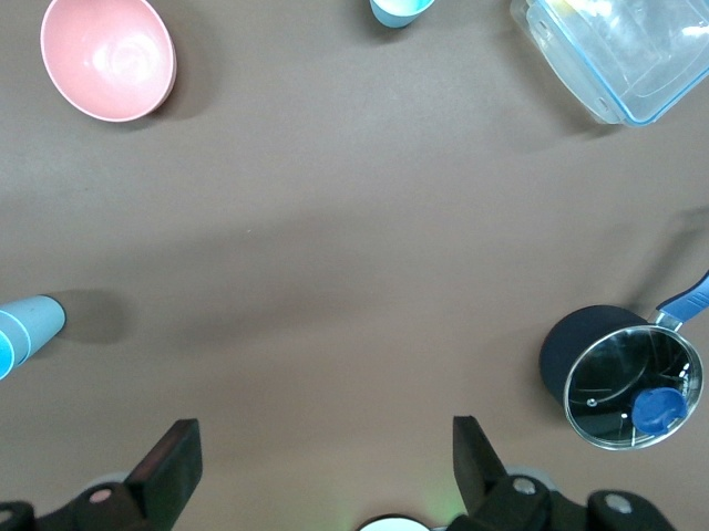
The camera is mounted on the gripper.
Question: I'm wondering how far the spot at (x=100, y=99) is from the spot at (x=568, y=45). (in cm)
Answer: 51.0 centimeters

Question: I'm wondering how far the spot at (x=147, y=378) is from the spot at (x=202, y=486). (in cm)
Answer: 19.2 centimeters

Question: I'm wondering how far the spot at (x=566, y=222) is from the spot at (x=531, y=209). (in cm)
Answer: 5.1 centimeters

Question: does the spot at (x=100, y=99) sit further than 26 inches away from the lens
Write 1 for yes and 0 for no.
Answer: 0

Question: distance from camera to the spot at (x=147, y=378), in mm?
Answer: 599 millimeters

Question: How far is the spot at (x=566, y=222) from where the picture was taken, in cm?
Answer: 54.9 centimeters

